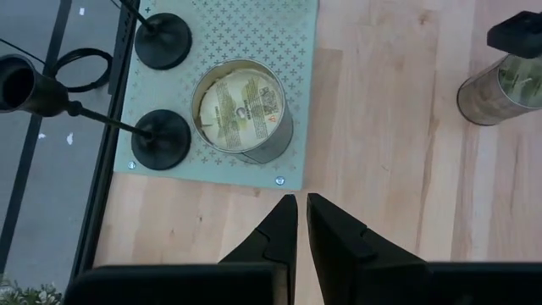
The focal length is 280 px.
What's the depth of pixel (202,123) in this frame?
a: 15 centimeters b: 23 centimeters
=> b
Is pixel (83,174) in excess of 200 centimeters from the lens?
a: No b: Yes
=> a
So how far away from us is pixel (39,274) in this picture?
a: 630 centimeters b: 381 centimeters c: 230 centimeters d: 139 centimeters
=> d
